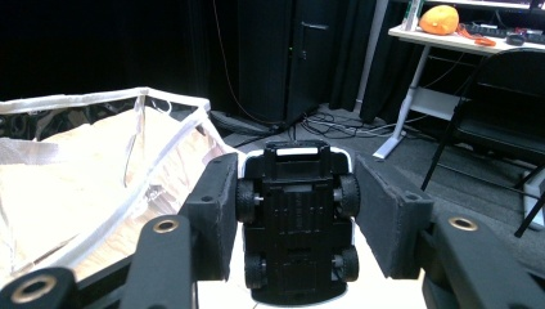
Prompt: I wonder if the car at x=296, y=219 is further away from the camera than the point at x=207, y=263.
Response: Yes.

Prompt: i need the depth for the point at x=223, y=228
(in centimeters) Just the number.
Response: 7.4

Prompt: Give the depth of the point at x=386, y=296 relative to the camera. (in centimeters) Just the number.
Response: 31.9

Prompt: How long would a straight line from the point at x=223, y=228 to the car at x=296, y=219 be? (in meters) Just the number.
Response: 0.030

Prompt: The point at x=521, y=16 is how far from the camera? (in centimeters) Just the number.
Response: 125.8

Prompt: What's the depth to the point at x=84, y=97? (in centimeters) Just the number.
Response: 30.0

